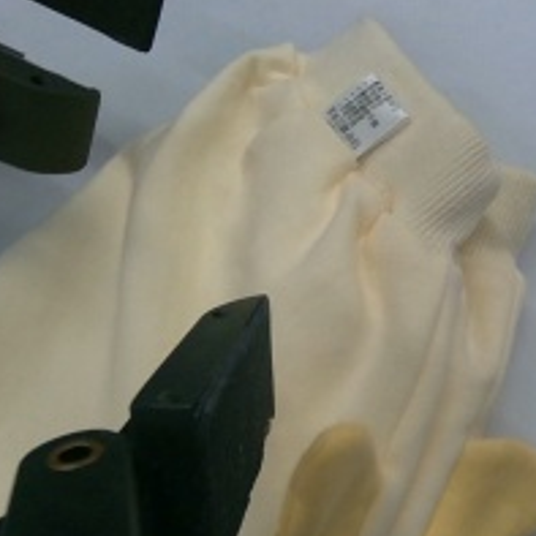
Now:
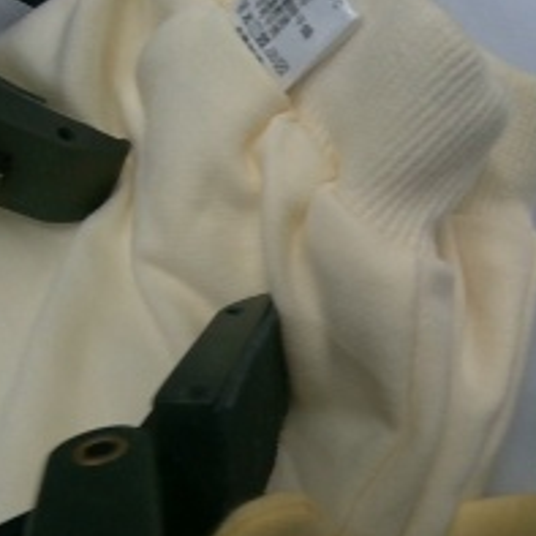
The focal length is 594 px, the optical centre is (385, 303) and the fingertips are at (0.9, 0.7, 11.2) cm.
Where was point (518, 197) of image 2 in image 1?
[504, 246]
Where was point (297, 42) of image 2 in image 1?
[368, 129]
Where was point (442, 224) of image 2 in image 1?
[458, 250]
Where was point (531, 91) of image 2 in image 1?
[514, 177]
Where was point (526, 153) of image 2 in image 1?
[510, 217]
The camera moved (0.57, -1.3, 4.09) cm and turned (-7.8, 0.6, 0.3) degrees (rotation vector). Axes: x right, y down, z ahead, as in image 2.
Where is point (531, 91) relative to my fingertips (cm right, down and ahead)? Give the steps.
Same point in image 1: (514, 177)
Lens distortion: small
With the camera's turn undone = (514, 177) rotated by (7.8, -0.6, -0.3) degrees = (512, 89)
Shift in x = 512 - 531 = -19 px
Pixels from centre = 512 - 385 = 127 px
Depth = (focal length * move right - pixels from centre * move ahead) / shift = (594 * 0.57 - 127 * 4.09) / (-19) = (338.58 - 519.43) / (-19) = -180.85 / (-19) = 9.5 cm
Right of the camera = (x - centre x) * depth / focal length = (531 - 385) * 9.5 / 594 = 2.3 cm
Down from the camera = (y - centre y) * depth / focal length = (91 - 303) * 9.5 / 594 = -3.4 cm
Offset = (right, down, depth) - fingertips = (2.3, -3.4, 9.5) - (0.9, 0.7, 11.2) = (1.4, -4.1, -1.7) cm
Between the fingers? no
